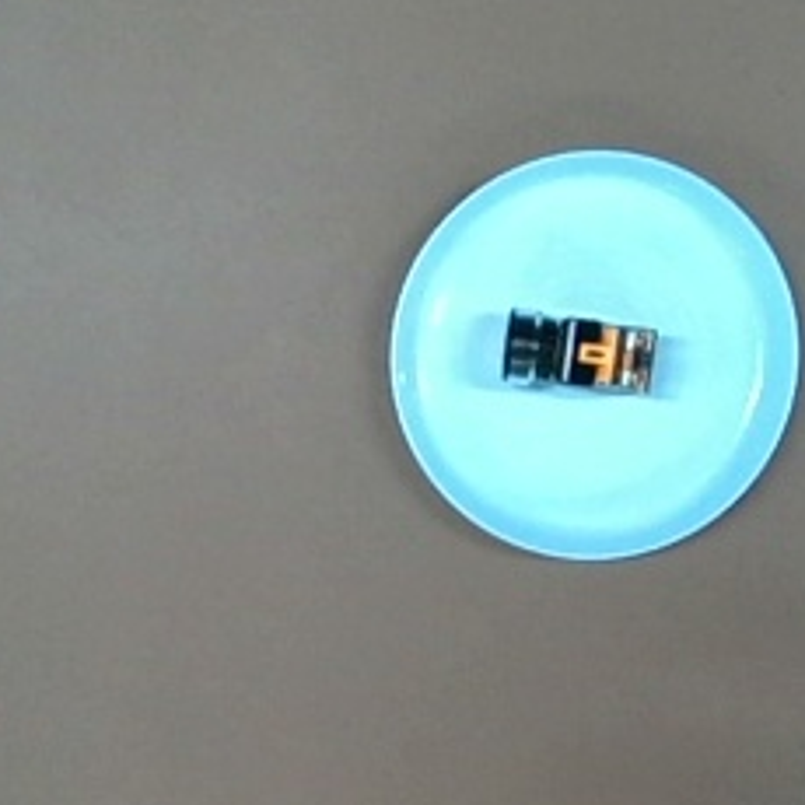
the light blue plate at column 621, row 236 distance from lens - 24.5 in
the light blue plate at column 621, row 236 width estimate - 7.3 in
